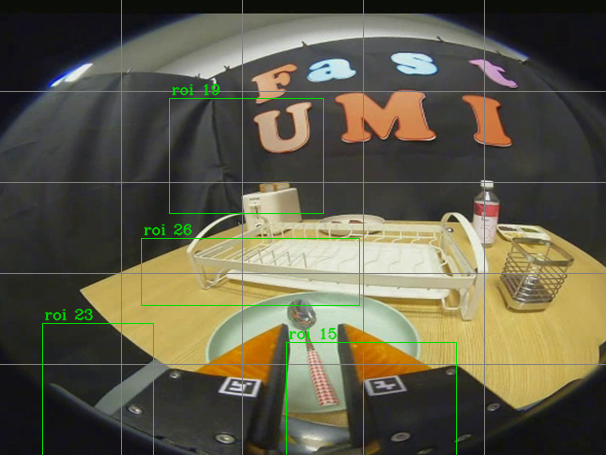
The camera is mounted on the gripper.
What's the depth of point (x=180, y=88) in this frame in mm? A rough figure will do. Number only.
891
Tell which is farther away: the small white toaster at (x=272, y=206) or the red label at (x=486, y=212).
small white toaster
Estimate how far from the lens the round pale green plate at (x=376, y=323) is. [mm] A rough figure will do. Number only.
236
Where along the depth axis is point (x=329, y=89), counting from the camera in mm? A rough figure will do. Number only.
815
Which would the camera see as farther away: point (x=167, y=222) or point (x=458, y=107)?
point (x=167, y=222)
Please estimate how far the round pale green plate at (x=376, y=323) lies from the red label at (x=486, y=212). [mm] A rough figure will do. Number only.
410
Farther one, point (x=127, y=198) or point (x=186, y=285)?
point (x=127, y=198)
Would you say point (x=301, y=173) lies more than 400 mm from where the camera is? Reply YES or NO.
YES
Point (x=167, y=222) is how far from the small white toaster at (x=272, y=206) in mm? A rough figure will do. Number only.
576
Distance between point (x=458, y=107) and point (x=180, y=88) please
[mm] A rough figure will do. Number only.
1240
